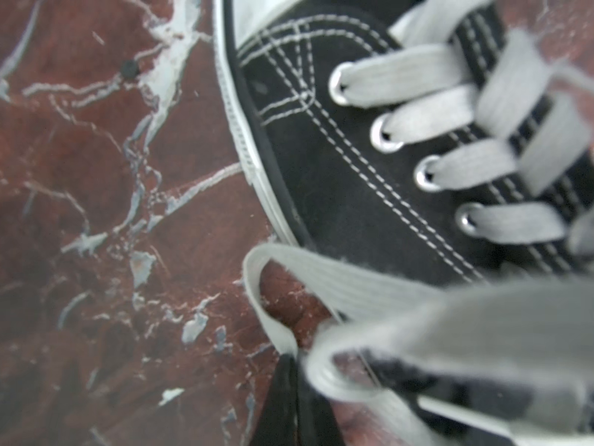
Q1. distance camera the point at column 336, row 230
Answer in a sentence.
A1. By my estimate, the point at column 336, row 230 is 7.5 centimetres from the camera.

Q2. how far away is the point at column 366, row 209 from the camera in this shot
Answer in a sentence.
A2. Relative to the camera, the point at column 366, row 209 sits at a depth of 7.5 centimetres.

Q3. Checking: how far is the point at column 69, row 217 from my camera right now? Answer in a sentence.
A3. The scene depth at the point at column 69, row 217 is 10.3 centimetres.

